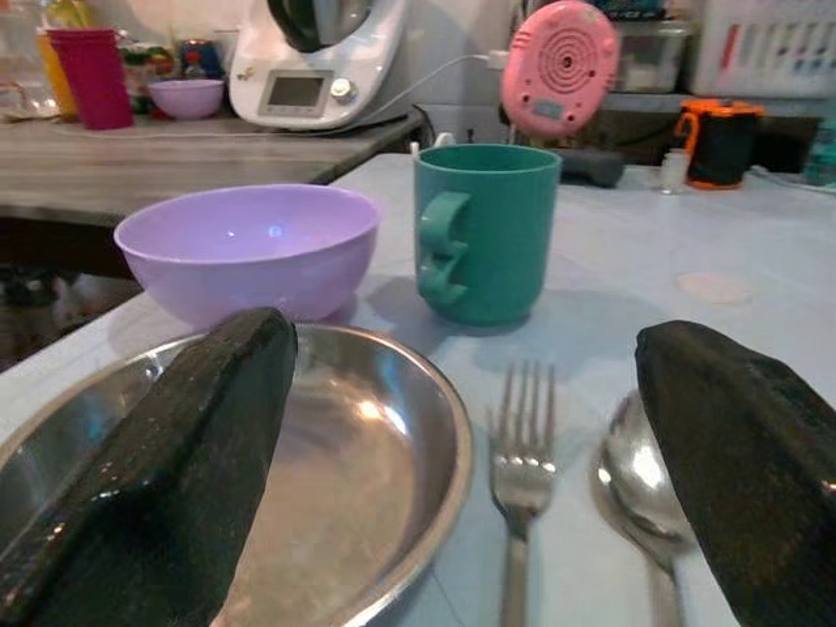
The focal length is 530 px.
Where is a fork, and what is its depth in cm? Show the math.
Location: (524, 470)
Endpoints: (492, 494), (551, 494)
Span in pixels = 551 - 492 = 59 px
Real span ≈ 2.1 cm
Distance from the camera = focal length × real span / span in pixels = 530 × 2.1 / 59 = 18.9 cm
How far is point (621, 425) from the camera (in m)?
0.206
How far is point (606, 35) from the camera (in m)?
0.605
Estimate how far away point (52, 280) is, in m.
1.310
